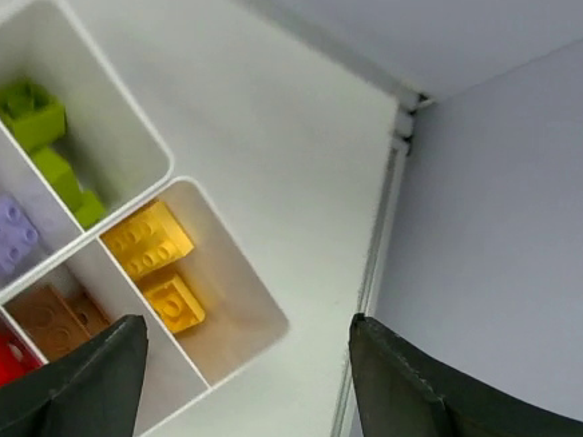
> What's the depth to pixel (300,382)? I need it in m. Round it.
Roughly 0.41m
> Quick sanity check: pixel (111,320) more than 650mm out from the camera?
No
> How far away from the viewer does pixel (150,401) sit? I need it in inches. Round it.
Roughly 11in
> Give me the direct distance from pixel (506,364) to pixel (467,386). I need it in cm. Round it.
Roughly 32cm
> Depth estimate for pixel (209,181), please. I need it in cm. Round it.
Roughly 39cm
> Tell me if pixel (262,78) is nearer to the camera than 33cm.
No
